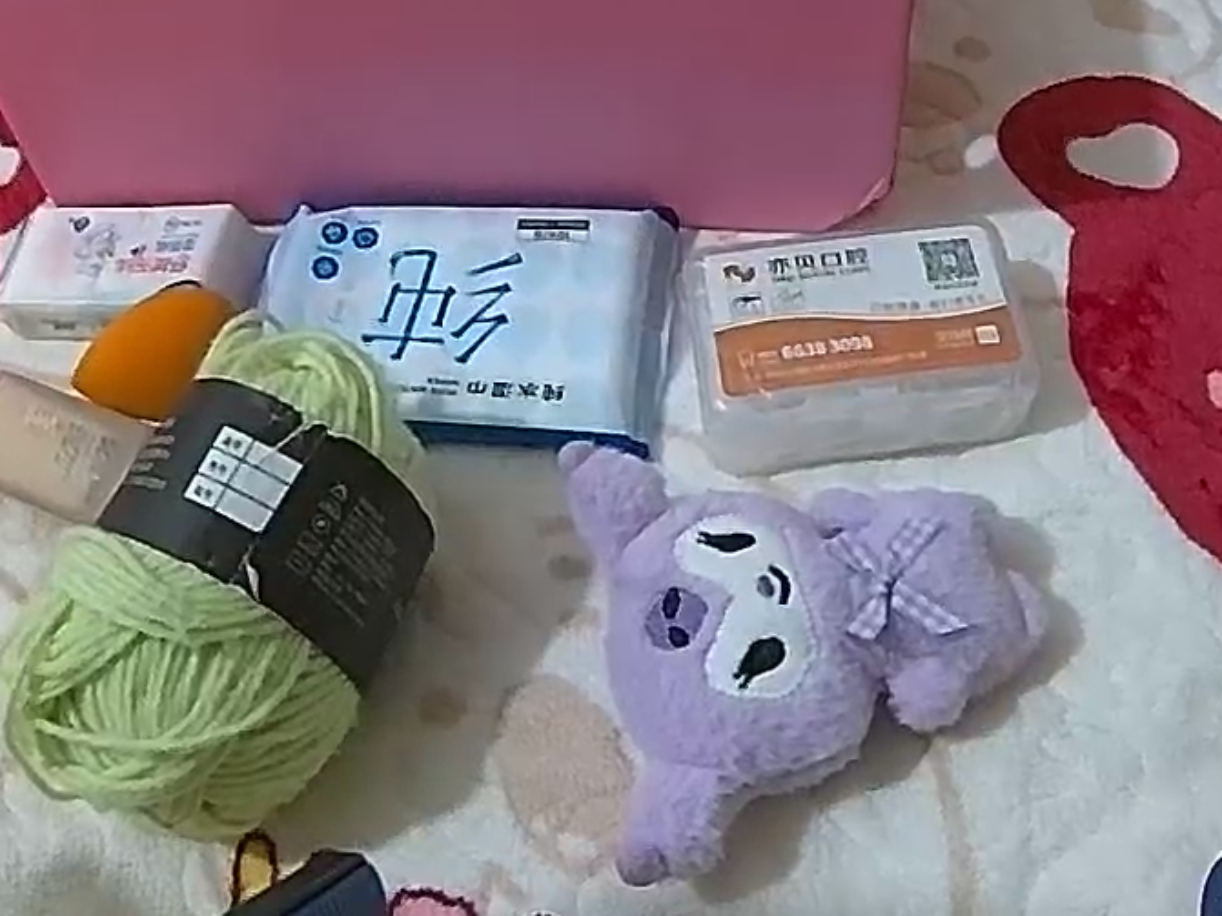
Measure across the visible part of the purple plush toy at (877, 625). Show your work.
Real span: about 10.7 cm
Edges: (606, 664), (1041, 603)
Apparent span = sqrt((1041 - 606)^2 + (664 - 603)^2) = 439 px
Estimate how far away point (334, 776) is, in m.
0.308
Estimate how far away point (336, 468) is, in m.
0.288
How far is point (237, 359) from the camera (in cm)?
29.8
